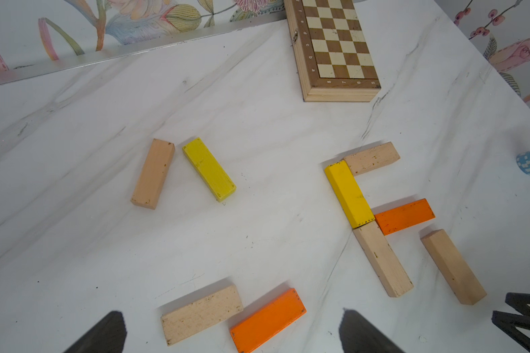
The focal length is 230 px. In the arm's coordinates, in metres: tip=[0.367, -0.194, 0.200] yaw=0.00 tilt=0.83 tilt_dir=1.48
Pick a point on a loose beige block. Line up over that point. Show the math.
Loose beige block: at (202, 314)
Going straight down, the gripper lands at: (218, 300)
Gap right in the image ~ -0.018 m
Gap up in the image ~ -0.014 m
Image right, in the arm's axes = (cos(yaw), sin(yaw)) = (cos(0.00), sin(0.00)) = (1.000, 0.000)
Image up, in the arm's axes = (-sin(yaw), cos(yaw)) = (0.000, 1.000)
Move = gap right * image right + gap up * image up = -0.018 * (1.000, 0.000) + (-0.014) * (0.000, 1.000) = (-0.018, -0.014) m
Target = tip + move = (0.367, -0.194) + (-0.018, -0.014) = (0.349, -0.208) m
Distance to move = sqrt((-0.018)**2 + (-0.014)**2) = 0.023 m
Lined up already (within 0.02 m)? 0.023 >= 0.02, so no
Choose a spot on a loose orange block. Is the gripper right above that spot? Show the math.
Loose orange block: at (267, 321)
Going straight down, the gripper lands at: (218, 300)
Gap right in the image ~ 0.056 m
Gap up in the image ~ -0.021 m
Image right, in the arm's axes = (cos(yaw), sin(yaw)) = (cos(0.00), sin(0.00)) = (1.000, 0.000)
Image up, in the arm's axes = (-sin(yaw), cos(yaw)) = (0.000, 1.000)
Move = gap right * image right + gap up * image up = 0.056 * (1.000, 0.000) + (-0.021) * (0.000, 1.000) = (0.056, -0.021) m
Target = tip + move = (0.367, -0.194) + (0.056, -0.021) = (0.423, -0.215) m
Distance to move = sqrt(0.056**2 + (-0.021)**2) = 0.060 m
Lined up (within 0.02 m)? 0.060 >= 0.02, so no
